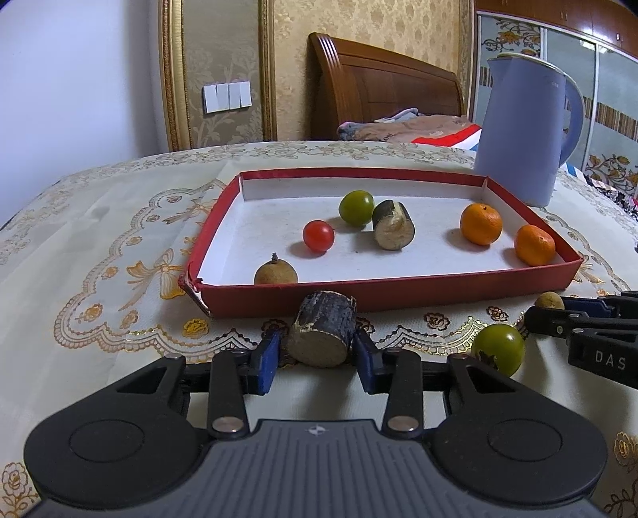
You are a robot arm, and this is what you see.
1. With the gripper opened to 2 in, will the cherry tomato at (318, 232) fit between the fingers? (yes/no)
Yes
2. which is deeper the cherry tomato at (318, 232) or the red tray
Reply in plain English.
It's the red tray.
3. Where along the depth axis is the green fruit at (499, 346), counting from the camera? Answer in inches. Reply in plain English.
5.3 in from the camera.
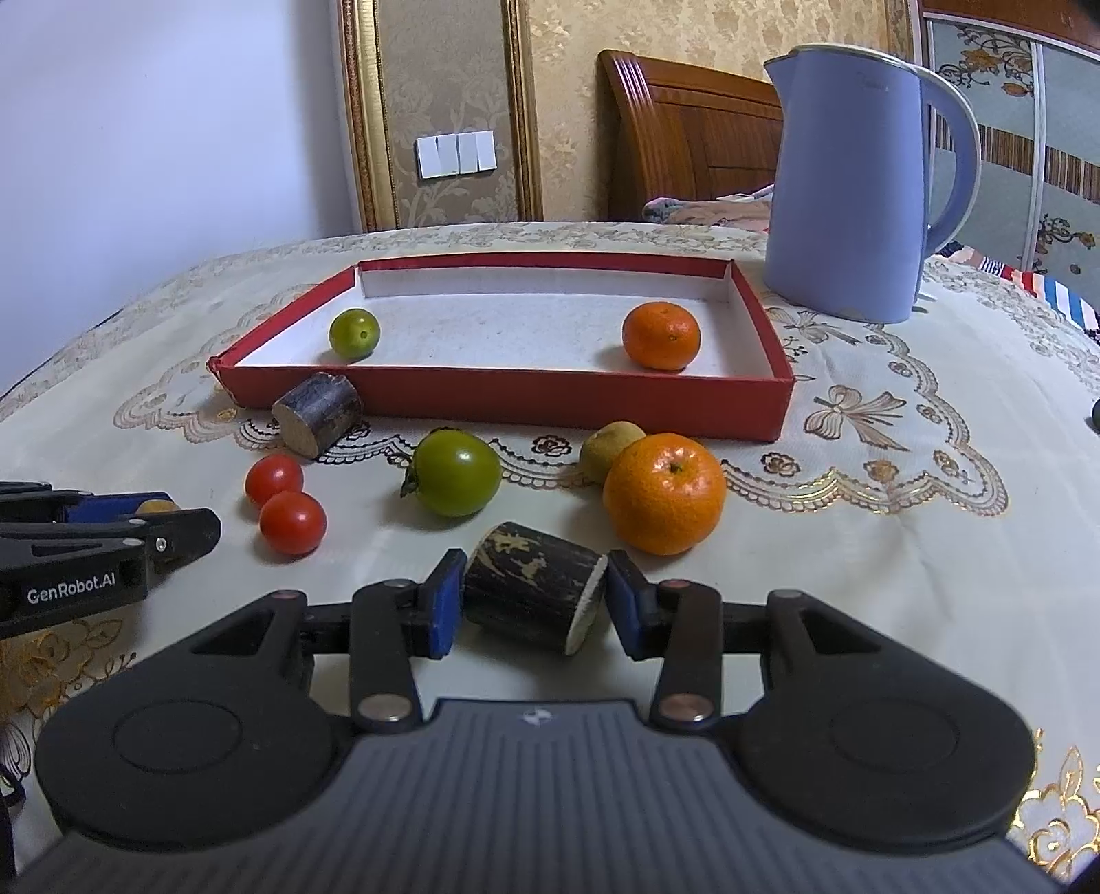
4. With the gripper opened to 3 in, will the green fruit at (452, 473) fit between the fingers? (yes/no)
Yes
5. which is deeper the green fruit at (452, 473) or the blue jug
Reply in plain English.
It's the blue jug.
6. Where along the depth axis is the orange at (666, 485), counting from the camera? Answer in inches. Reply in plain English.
6.5 in from the camera.
